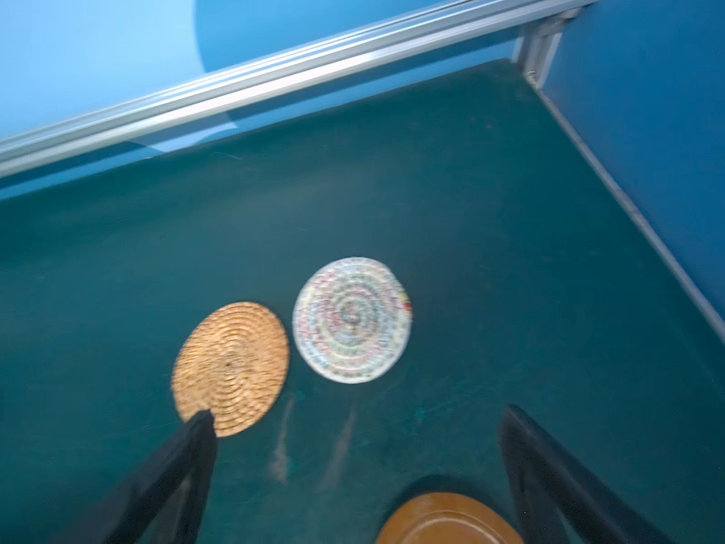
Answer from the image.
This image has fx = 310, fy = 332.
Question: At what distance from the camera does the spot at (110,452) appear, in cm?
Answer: 26.2 cm.

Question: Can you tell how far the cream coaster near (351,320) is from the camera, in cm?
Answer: 27.6 cm.

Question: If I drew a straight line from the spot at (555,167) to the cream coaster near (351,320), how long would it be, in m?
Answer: 0.257 m.

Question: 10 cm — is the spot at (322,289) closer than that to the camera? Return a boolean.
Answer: False

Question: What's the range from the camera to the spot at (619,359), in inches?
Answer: 9.5 in.

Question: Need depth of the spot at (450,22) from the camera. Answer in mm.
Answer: 324 mm.

